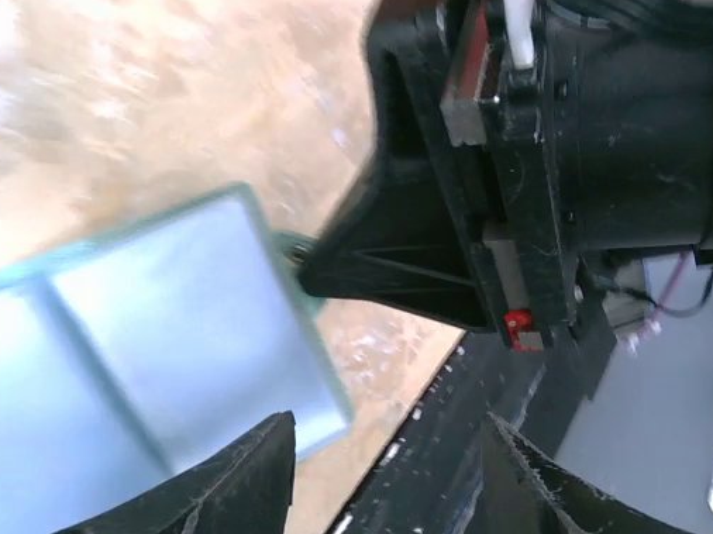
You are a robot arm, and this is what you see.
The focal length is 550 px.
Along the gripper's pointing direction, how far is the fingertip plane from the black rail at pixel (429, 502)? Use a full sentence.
The fingertips would draw level with the black rail at pixel (429, 502) after a forward move of 4 centimetres.
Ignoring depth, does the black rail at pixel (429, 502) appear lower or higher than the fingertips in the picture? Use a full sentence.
In the picture, the black rail at pixel (429, 502) appears lower than the fingertips.
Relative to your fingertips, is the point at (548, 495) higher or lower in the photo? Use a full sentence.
The point at (548, 495) is lower in the photo.
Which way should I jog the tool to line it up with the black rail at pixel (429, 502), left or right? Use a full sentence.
With the gripper as reference, the black rail at pixel (429, 502) sits to the right.
